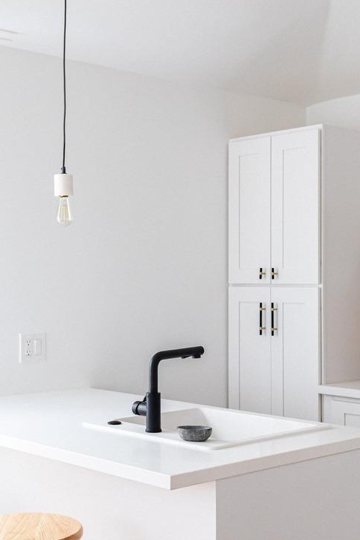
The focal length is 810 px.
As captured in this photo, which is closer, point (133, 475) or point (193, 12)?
point (133, 475)

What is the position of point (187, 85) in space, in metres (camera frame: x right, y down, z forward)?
(0.04, -0.92, 4.06)

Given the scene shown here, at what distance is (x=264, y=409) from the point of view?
4045 mm

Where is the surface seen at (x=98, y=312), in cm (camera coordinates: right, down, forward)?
(-36, 19, 367)

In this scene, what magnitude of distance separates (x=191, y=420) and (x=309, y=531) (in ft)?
2.63

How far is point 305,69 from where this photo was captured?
409 centimetres

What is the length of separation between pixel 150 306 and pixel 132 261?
9.5 inches

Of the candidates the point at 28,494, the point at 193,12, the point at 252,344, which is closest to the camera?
the point at 28,494

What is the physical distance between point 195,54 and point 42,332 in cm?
146

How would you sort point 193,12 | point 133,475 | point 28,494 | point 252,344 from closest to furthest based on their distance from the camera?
1. point 133,475
2. point 28,494
3. point 193,12
4. point 252,344

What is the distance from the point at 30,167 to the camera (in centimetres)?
344

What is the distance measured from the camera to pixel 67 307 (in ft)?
11.7

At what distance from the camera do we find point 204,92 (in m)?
4.13

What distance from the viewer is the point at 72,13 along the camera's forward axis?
10.7 feet

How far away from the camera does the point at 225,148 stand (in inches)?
167

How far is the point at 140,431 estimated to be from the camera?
101 inches

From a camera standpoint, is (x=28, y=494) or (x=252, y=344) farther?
(x=252, y=344)

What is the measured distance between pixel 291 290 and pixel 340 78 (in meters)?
1.15

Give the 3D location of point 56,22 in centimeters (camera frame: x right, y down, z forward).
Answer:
(-49, -99, 329)

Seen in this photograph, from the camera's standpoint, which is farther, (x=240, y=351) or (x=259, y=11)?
(x=240, y=351)

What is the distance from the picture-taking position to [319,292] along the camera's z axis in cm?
378

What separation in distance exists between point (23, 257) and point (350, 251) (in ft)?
5.11

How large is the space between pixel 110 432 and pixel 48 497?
31 cm
